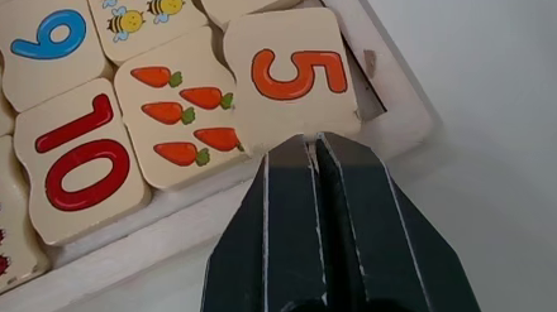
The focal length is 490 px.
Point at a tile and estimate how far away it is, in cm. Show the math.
Location: (74, 144)
Opposite edges: (30, 179), (130, 143)
Span in the image = √((130 − 30)² + (179 − 143)²) = 106 px
Real span ≈ 2.6 cm
Distance = focal length × real span / span in the image = 490 × 2.6 / 106 = 12.0 cm
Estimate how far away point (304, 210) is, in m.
0.07
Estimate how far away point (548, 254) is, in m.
0.10
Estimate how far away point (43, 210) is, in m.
0.11
